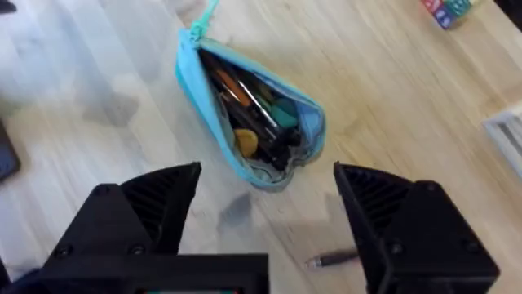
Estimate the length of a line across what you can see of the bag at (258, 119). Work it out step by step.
Real size ~ 21.7 cm
Opposite edges: (179, 38), (303, 164)
Size in pixels = sqrt((303 - 179)**2 + (164 - 38)**2) = 177 px
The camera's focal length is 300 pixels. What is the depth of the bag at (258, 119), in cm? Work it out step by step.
Distance from the camera = focal length * real size / size in pixels = 300 * 21.7 / 177 = 36.8 cm
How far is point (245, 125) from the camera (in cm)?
37.7
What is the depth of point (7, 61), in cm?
43.8
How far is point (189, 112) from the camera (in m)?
0.418
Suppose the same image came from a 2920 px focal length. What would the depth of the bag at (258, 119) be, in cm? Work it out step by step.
Distance from the camera = focal length * real size / size in pixels = 2920 * 21.7 / 177 = 358.0 cm
